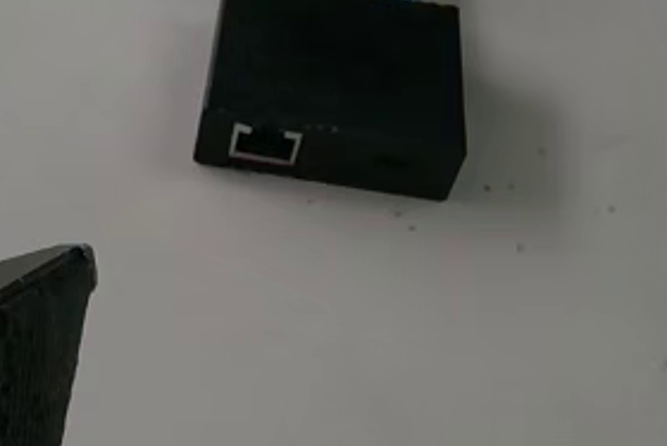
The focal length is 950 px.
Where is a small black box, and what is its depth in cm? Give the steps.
Position in the image: (334, 87)
Edge pixels: (209, 64), (463, 107)
Size in pixels = √((463 − 209)² + (107 − 64)²) = 258 px
Real size ≈ 5.5 cm
Depth = focal length × real size / size in pixels = 950 × 5.5 / 258 = 20.3 cm
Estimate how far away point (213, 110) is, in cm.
19.2
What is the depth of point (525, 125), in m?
0.23
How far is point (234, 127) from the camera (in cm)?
19.5
